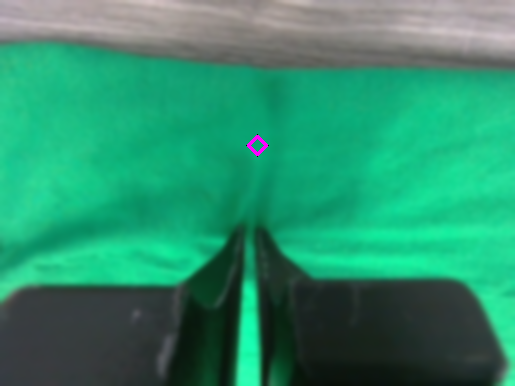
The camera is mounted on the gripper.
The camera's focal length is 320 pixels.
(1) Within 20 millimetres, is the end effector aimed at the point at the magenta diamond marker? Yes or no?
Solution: No
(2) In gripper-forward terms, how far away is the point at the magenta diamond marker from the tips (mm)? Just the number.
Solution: 14
